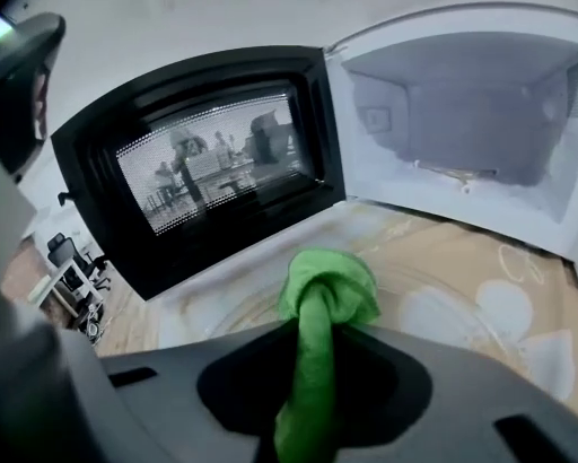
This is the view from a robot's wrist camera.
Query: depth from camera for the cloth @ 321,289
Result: approximately 10.1 cm
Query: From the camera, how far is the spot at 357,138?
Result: approximately 22.9 cm
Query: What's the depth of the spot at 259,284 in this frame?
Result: approximately 18.4 cm
